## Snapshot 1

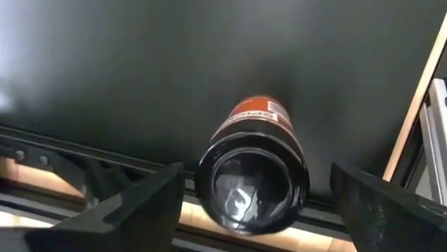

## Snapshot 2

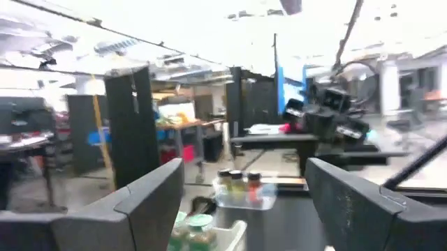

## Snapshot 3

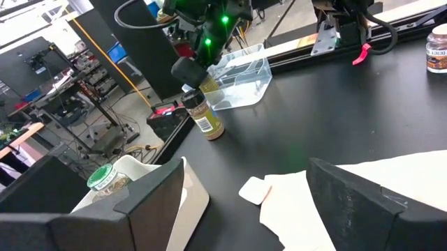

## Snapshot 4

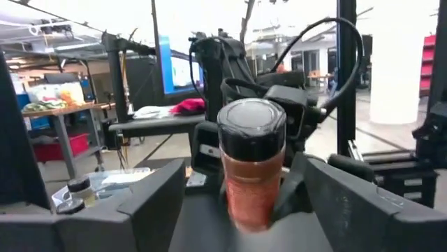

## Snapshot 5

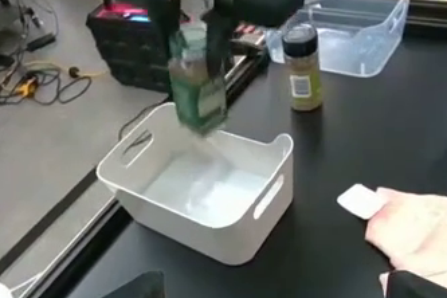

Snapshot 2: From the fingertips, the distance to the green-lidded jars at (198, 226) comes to three hundred fifty millimetres.
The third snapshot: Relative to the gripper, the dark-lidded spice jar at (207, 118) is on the left.
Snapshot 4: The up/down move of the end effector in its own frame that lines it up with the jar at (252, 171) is nineteen millimetres down.
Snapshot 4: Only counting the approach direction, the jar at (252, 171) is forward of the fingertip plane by twenty-nine millimetres.
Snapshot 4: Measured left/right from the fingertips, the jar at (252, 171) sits seven millimetres to the right.
